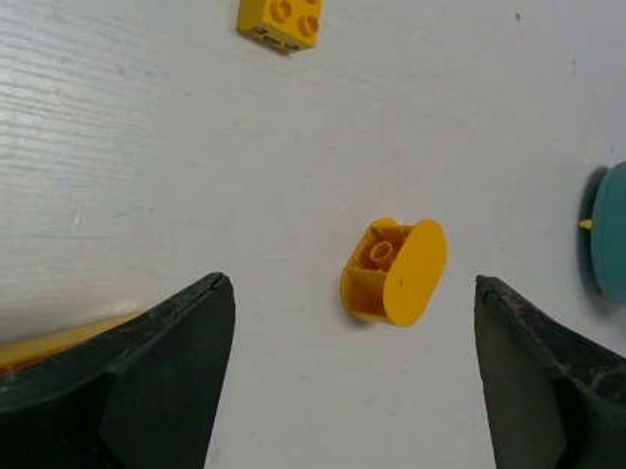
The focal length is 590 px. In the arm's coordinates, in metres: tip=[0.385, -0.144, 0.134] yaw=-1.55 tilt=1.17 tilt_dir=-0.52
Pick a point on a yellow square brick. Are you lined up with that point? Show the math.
Yellow square brick: pixel (282, 5)
Spot straight below the gripper: (122, 270)
Error right in the picture ≈ 0.056 m
Error up in the picture ≈ 0.115 m
Picture right, in the arm's axes = (cos(yaw), sin(yaw)) = (cos(-1.55), sin(-1.55)) = (0.021, -1.000)
Picture up, in the arm's axes = (-sin(yaw), cos(yaw)) = (1.000, 0.021)
Move = error right * picture right + error up * picture up = 0.056 * (0.021, -1.000) + 0.115 * (1.000, 0.021) = (0.116, -0.054) m
Target = tip + move = (0.385, -0.144) + (0.116, -0.054) = (0.501, -0.198) m
Distance to move = sqrt(0.116^2 + (-0.054)^2) = 0.128 m
Lined up (within 0.02 m)? 0.128 >= 0.02, so no
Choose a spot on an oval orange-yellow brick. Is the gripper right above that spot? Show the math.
Oval orange-yellow brick: pixel (395, 273)
Spot straight below the gripper: (122, 270)
Error right in the picture ≈ 0.128 m
Error up in the picture ≈ -0.005 m
Picture right, in the arm's axes = (cos(yaw), sin(yaw)) = (cos(-1.55), sin(-1.55)) = (0.021, -1.000)
Picture up, in the arm's axes = (-sin(yaw), cos(yaw)) = (1.000, 0.021)
Move = error right * picture right + error up * picture up = 0.128 * (0.021, -1.000) + (-0.005) * (1.000, 0.021) = (-0.002, -0.128) m
Target = tip + move = (0.385, -0.144) + (-0.002, -0.128) = (0.383, -0.272) m
Distance to move = sqrt((-0.002)^2 + (-0.128)^2) = 0.128 m
Lined up (within 0.02 m)? 0.128 >= 0.02, so no
